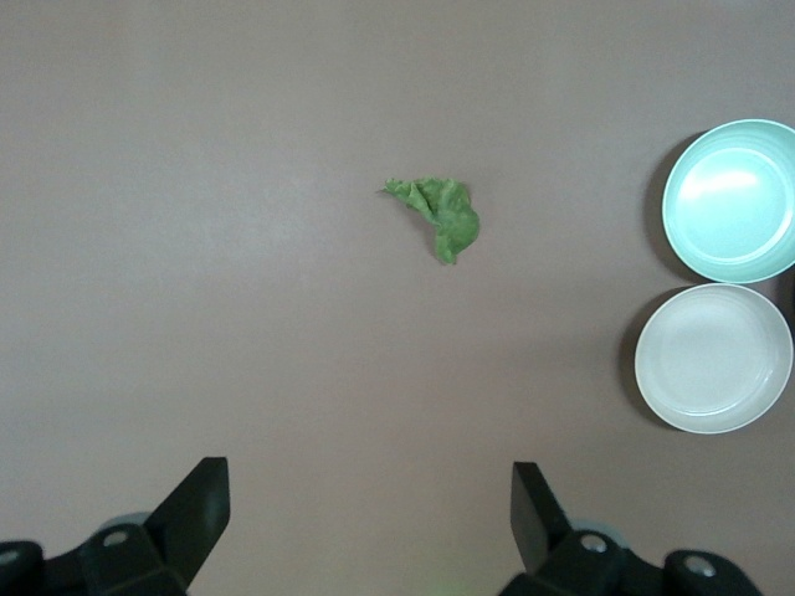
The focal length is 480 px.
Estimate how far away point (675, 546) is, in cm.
67.1
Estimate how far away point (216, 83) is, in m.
0.613
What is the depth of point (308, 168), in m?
0.623
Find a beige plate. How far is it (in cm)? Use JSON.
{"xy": [716, 358], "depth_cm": 62.9}
